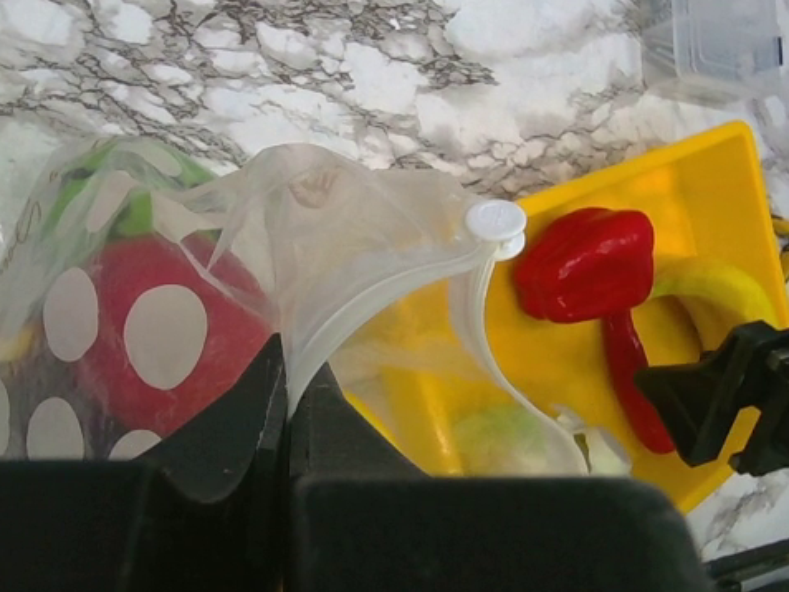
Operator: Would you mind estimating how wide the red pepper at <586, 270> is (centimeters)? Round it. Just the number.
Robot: 9
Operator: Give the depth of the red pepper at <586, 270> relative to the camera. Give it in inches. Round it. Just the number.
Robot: 16
